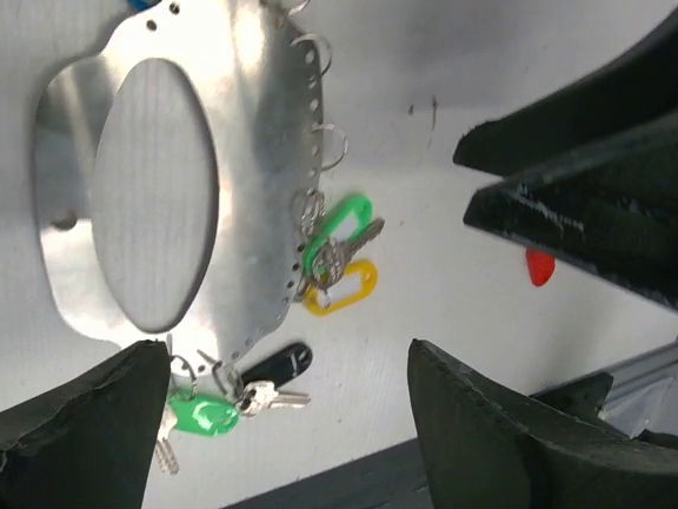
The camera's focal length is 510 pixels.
Operator: Between the black-tagged key at x=281, y=368 and the plain silver key at x=167, y=468, which object is the farther one from the gripper's fingertips?
A. the plain silver key
B. the black-tagged key
Robot: A.
Operator: Would a leftward move of the gripper carry it away from the yellow-tagged key at x=354, y=288?
A. Yes
B. No
Robot: A.
Operator: Relative to the photo, should the yellow-tagged key at x=354, y=288 be pushed down or up so it arrives at the black-tagged key at x=281, y=368?
A. up
B. down
Robot: B.
Operator: Which direction should the gripper move sideways to give the green-tagged key at x=205, y=412 a wide berth?
A. left
B. right
Robot: B.
Operator: To drag the green-tagged key at x=205, y=412 across to the yellow-tagged key at x=354, y=288, does it go up or down in the image?
A. down
B. up
Robot: B.
